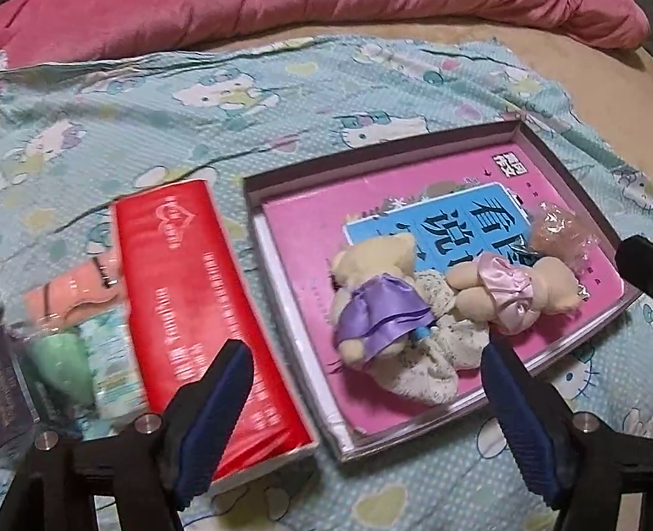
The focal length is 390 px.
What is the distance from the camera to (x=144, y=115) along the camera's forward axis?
0.361 m

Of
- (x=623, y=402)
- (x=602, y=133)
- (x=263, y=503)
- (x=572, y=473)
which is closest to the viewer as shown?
(x=572, y=473)

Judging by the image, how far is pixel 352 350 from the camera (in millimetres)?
215

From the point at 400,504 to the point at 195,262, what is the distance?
0.199m

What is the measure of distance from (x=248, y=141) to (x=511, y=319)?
0.944ft

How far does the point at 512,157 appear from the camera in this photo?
36.1 cm

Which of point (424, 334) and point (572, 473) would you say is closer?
point (572, 473)

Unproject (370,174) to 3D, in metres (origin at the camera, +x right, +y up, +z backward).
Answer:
(0.040, 0.083, -0.342)

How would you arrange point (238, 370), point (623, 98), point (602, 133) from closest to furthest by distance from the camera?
point (238, 370) < point (602, 133) < point (623, 98)

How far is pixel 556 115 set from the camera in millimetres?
455

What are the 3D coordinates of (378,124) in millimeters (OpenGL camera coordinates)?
(52, 148, -382)

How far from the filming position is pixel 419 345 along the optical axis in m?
0.238

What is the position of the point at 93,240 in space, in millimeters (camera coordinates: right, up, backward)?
(-203, 18, -288)

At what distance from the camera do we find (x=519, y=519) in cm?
21.3

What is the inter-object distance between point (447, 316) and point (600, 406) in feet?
0.520

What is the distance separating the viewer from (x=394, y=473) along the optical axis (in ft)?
0.743

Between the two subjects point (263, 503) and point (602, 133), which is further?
point (602, 133)

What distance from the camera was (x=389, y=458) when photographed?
0.232 meters

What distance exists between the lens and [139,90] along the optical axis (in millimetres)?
383

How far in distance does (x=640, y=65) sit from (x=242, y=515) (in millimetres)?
1329

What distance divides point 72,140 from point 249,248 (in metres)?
0.253

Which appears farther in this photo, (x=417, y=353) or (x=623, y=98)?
(x=623, y=98)

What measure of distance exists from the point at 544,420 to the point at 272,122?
371 millimetres
